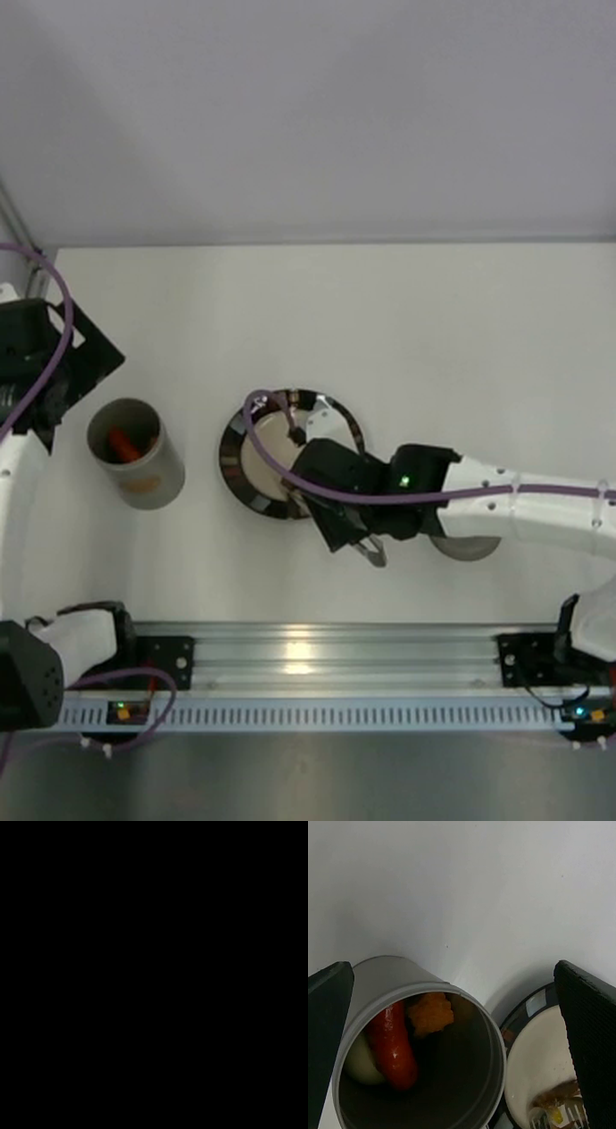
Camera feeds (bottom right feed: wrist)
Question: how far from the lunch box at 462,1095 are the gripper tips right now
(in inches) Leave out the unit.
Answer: 5.5

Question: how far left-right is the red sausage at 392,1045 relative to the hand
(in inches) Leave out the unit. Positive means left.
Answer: 1.6

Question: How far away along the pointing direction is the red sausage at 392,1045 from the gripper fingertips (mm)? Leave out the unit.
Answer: 13

